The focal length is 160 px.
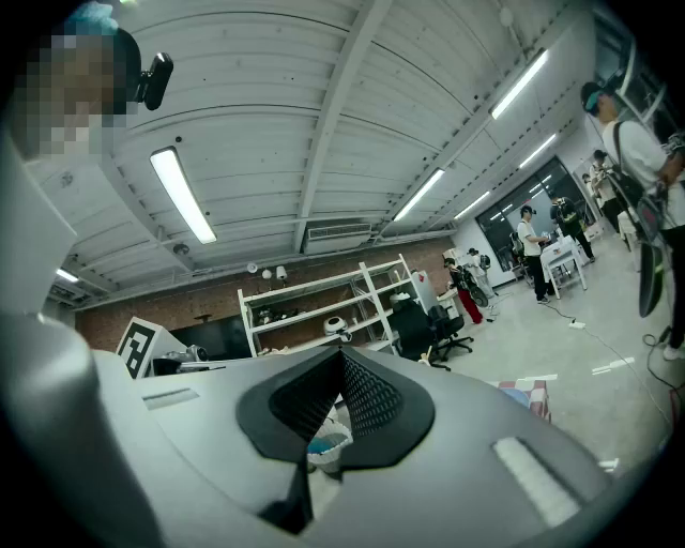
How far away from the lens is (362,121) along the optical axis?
129.8 centimetres

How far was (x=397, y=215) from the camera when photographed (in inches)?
107.34

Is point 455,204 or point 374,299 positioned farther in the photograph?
point 455,204

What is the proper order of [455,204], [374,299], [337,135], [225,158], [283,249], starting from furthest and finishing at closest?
[455,204]
[283,249]
[374,299]
[337,135]
[225,158]

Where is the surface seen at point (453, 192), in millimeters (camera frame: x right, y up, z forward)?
(2672, 1849, 3230)

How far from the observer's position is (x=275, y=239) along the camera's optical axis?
8.802 ft

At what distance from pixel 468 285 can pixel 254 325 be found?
3997mm

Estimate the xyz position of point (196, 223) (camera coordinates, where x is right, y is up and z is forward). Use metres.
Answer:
(-1.495, 0.465, 1.281)

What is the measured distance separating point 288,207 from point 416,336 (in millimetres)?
2707

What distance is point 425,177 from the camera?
231.3cm

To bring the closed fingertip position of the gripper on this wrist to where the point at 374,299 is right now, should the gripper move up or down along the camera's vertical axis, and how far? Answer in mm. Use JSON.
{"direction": "down", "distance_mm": 460}

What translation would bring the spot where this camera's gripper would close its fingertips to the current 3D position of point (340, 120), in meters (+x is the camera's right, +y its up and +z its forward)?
(-0.010, 1.518, 1.152)

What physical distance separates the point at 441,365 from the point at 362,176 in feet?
9.373

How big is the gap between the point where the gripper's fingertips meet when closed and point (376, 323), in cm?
320.7

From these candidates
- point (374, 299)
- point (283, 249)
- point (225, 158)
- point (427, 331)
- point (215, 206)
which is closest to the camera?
point (225, 158)

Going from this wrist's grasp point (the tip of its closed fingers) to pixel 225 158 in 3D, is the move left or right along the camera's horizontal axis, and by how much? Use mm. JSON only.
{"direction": "left", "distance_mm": 1141}

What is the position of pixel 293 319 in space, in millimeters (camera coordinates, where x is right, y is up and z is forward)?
(-671, -701, 2108)

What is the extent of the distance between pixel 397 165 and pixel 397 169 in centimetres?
8.6

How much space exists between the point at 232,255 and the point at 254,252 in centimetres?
40.1

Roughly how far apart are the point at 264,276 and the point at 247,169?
144.3 centimetres

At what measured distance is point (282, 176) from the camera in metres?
1.657

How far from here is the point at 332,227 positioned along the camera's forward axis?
8.688ft

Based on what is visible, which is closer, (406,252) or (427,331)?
(427,331)

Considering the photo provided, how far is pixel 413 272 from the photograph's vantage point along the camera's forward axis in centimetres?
341.9

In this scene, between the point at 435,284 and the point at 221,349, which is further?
the point at 435,284

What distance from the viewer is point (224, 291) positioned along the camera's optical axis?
7.939 feet

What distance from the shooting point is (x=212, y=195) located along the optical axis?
4.812ft
